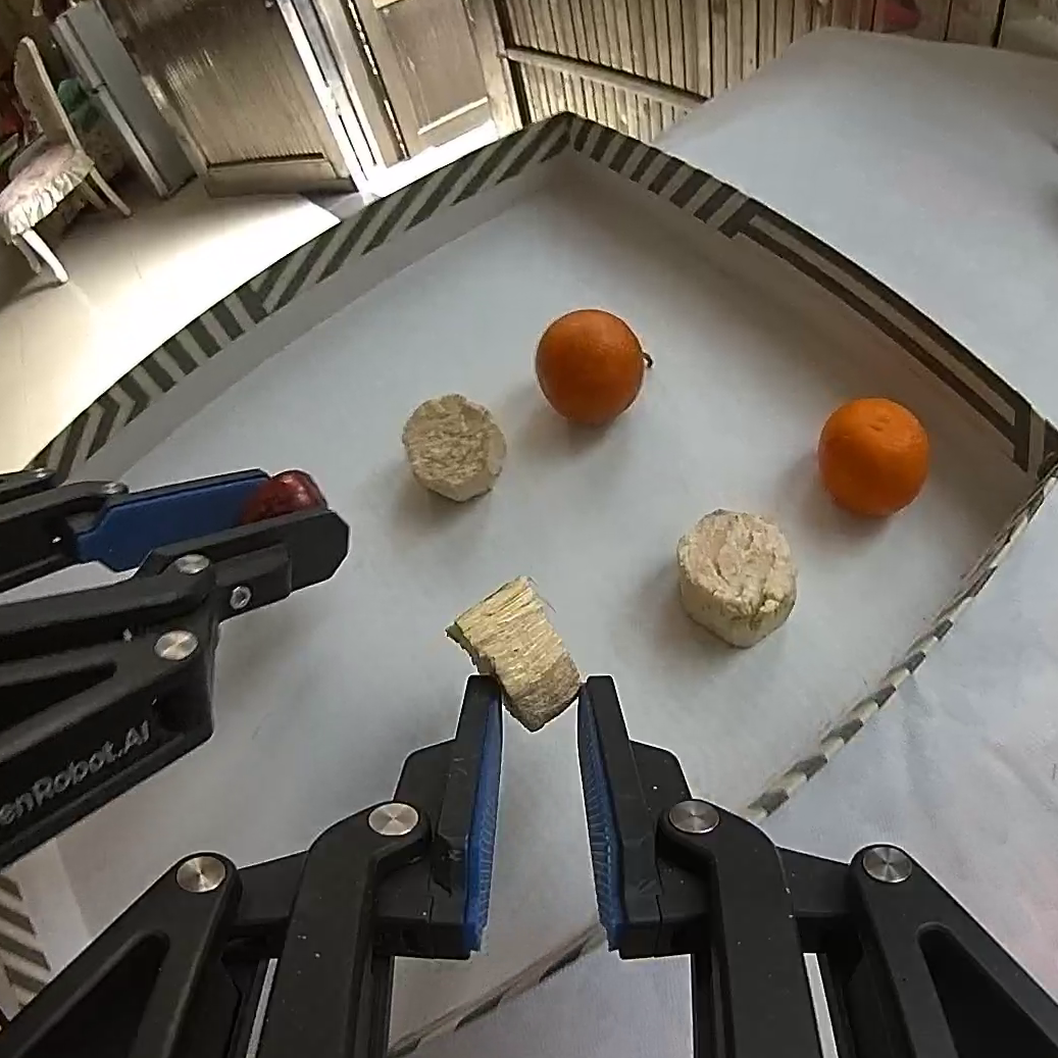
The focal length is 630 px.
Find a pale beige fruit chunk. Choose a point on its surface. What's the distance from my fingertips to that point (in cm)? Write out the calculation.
Where the fingertips would meet: pixel (531, 710), depth: about 12.9 cm
Pale beige fruit chunk: pixel (517, 651), depth: about 11.4 cm
Ahead = object depth - fingertip depth = 11.4 - 12.9 = -1.5 cm
Right of the fingertips: about -0.3 cm
Down from the fingertips: about -1.5 cm
Straight-line distance = sqrt(ahead^2 + right^2 + down^2) = sqrt((-1.5)^2 + (-0.3)^2 + (-1.5)^2) = 2.1 cm
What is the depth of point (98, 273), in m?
1.873
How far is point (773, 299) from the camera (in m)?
0.189
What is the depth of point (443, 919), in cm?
6.5
